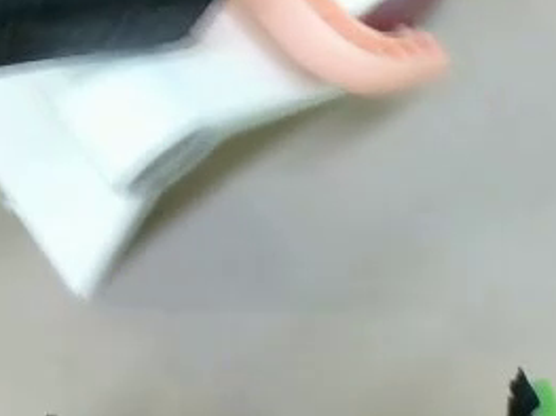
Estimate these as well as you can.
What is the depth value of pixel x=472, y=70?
23.8 cm, roughly.
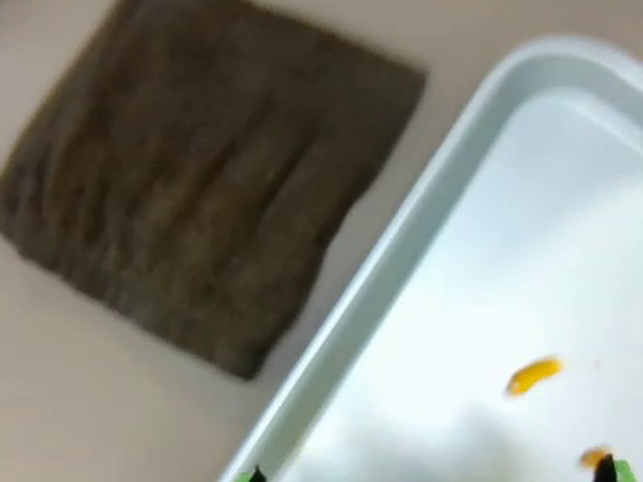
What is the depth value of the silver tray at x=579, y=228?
24.2 cm, roughly.
